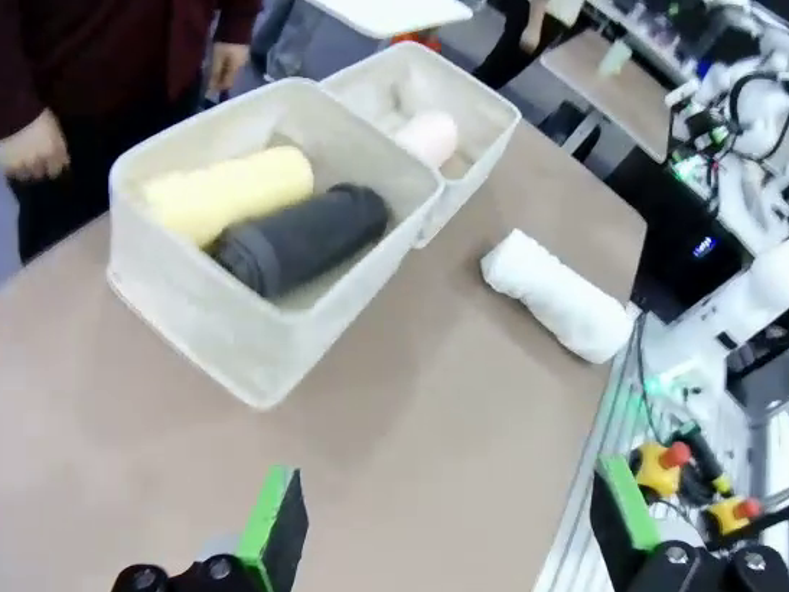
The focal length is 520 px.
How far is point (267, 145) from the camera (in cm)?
56.6
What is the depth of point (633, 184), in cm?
197.4
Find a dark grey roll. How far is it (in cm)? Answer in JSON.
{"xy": [276, 251], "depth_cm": 46.3}
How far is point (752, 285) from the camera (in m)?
0.82
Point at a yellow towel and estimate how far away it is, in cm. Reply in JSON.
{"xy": [196, 204], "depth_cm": 42.8}
